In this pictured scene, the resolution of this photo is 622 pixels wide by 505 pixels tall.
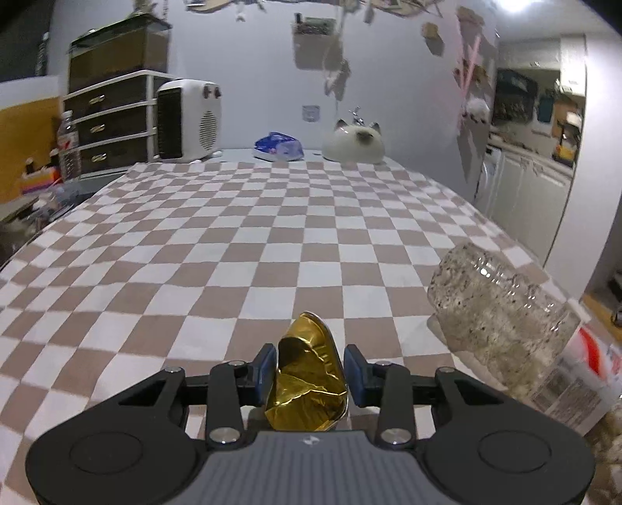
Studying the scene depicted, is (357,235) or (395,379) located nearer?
(395,379)

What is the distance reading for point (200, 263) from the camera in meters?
0.266

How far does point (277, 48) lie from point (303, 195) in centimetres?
65.9

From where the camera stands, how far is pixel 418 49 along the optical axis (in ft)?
2.232

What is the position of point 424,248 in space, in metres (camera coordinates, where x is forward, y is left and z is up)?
(0.320, -0.134, 0.042)

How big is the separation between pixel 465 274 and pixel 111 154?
0.900 meters

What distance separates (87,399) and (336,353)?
0.156 m

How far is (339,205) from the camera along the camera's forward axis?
415 mm

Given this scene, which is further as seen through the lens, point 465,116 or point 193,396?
point 465,116

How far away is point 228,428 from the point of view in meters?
0.061

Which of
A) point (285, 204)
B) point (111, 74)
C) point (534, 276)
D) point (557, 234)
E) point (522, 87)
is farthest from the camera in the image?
point (522, 87)

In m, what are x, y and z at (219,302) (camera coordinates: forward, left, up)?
(0.220, 0.071, -0.014)

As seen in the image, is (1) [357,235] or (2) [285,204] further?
(2) [285,204]

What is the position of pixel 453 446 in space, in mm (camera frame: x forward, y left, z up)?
(50, -31, -35)

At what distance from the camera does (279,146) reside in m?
0.661

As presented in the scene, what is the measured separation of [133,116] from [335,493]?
0.894 metres

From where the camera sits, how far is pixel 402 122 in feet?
2.746

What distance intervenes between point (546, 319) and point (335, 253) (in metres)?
0.210

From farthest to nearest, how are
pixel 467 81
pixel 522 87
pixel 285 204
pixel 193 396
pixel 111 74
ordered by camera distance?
pixel 522 87, pixel 467 81, pixel 111 74, pixel 285 204, pixel 193 396

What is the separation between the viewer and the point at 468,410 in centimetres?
6.4

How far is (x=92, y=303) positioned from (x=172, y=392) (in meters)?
0.198

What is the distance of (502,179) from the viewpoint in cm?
202.7

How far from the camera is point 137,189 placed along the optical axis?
46.6 centimetres
